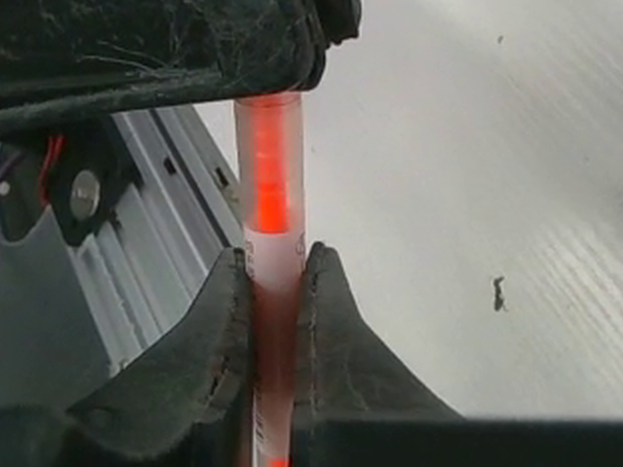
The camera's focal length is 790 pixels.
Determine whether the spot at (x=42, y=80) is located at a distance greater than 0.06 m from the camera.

yes

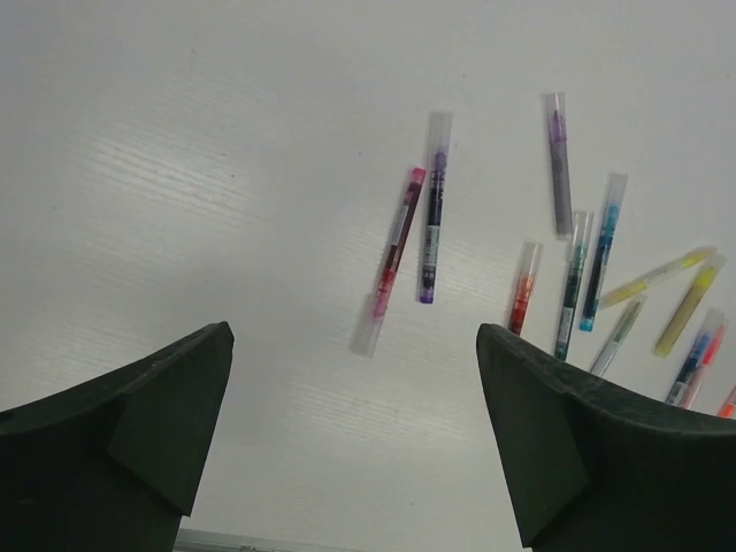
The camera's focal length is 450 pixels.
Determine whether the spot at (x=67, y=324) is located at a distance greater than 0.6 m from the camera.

no

